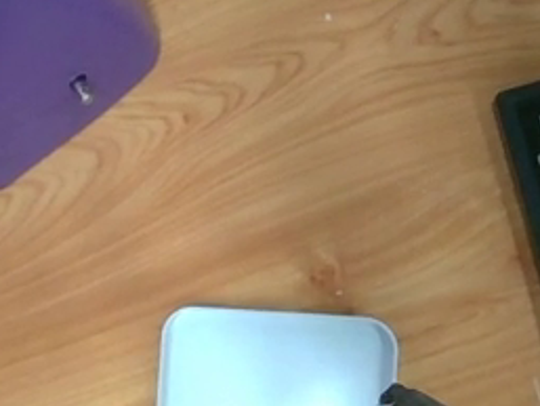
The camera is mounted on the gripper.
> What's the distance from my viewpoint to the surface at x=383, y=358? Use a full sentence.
The distance from the camera to the surface at x=383, y=358 comes out to 15.2 in.
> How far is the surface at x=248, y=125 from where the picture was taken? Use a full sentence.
From the lens, the surface at x=248, y=125 is about 16.2 in away.
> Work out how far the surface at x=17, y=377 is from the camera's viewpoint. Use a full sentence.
The camera is separated from the surface at x=17, y=377 by 16.2 in.
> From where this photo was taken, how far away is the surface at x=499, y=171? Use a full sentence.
In this image, the depth of the surface at x=499, y=171 is roughly 15.5 in.
